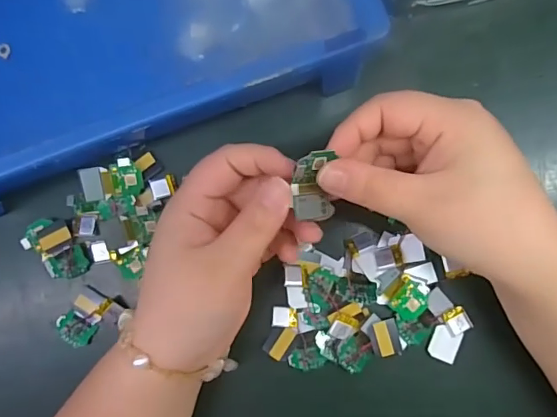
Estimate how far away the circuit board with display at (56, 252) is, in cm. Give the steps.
Edges: (33, 222), (83, 275)
Physical span ≈ 4.9 cm
Apparent span = √((83 - 33)² + (275 - 222)²) = 73 px
Focal length ≈ 500 px
Depth = focal length × physical span / apparent span = 500 × 4.9 / 73 = 33.6 cm
